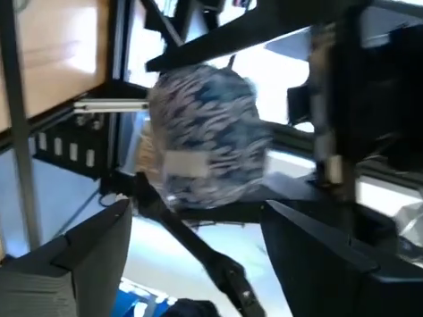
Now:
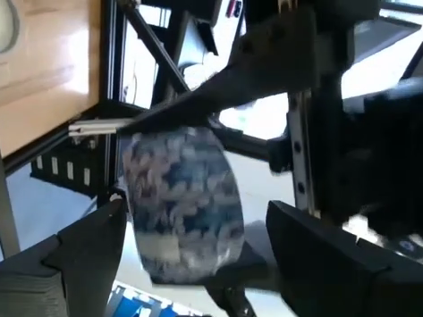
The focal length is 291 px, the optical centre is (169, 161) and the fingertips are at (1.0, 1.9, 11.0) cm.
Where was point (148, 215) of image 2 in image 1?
[179, 132]
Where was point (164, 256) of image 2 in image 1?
[192, 174]
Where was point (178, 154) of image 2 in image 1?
[208, 78]
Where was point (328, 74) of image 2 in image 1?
[354, 6]
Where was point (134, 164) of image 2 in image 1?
[163, 90]
